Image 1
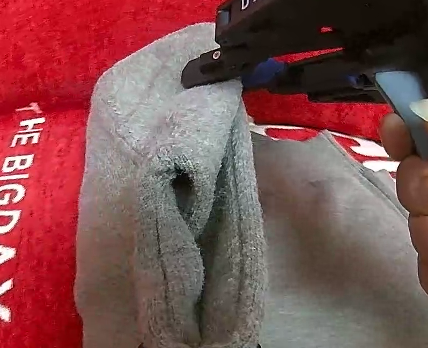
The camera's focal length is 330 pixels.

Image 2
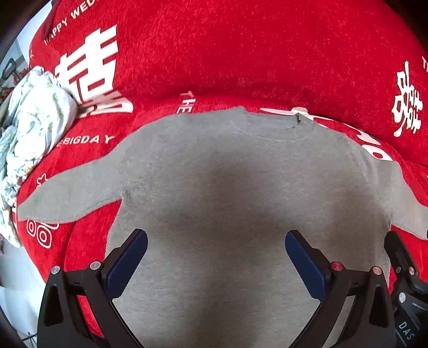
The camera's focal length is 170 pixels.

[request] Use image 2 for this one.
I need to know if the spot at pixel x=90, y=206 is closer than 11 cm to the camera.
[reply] No
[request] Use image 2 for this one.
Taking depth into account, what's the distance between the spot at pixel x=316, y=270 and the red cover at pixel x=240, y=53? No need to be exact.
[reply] Approximately 31 cm.
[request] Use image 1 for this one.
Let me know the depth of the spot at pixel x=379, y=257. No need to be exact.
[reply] I'd say 26 cm.
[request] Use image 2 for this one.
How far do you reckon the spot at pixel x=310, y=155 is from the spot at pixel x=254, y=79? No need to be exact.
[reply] Looks like 17 cm.
